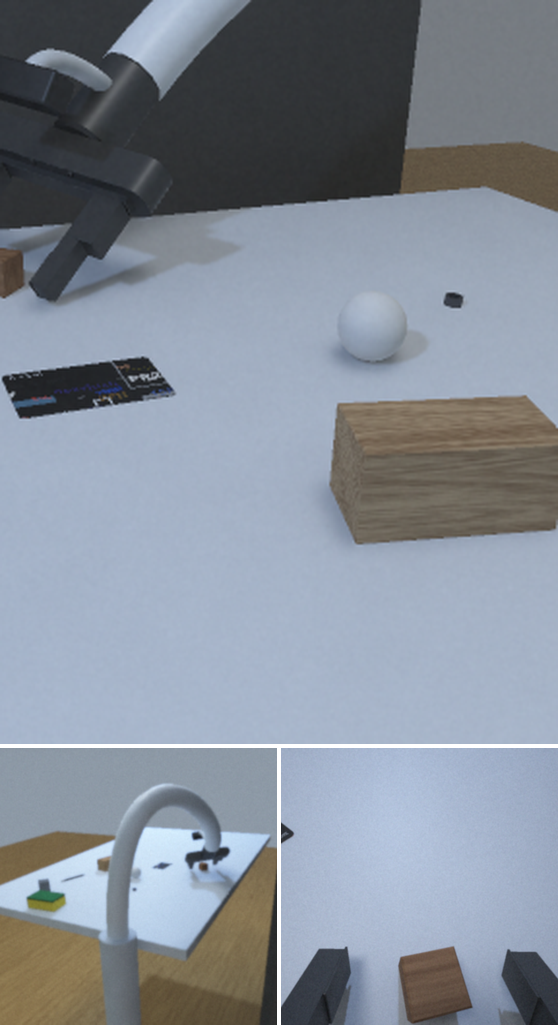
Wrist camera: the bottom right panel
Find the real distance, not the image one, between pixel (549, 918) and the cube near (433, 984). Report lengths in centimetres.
10.5 cm
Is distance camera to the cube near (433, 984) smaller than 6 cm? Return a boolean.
false
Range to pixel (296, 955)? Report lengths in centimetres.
11.4 cm
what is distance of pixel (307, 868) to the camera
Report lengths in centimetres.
14.3 cm
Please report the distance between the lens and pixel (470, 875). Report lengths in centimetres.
15.9 cm
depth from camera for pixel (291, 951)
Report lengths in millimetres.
115 mm
